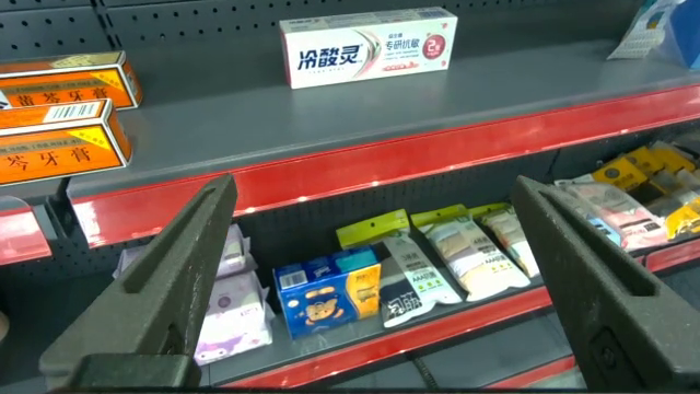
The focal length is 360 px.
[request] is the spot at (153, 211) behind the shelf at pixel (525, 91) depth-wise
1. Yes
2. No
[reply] 2. No
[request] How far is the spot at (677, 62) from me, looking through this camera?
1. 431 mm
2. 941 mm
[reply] 1. 431 mm
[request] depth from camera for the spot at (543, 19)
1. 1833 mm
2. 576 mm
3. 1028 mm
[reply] 2. 576 mm
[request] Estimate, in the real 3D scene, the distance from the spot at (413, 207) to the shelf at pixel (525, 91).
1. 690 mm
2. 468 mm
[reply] 2. 468 mm
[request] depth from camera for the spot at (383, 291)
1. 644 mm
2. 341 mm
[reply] 1. 644 mm
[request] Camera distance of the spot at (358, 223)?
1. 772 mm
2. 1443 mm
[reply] 1. 772 mm
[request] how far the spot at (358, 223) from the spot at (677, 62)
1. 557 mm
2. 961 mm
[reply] 1. 557 mm
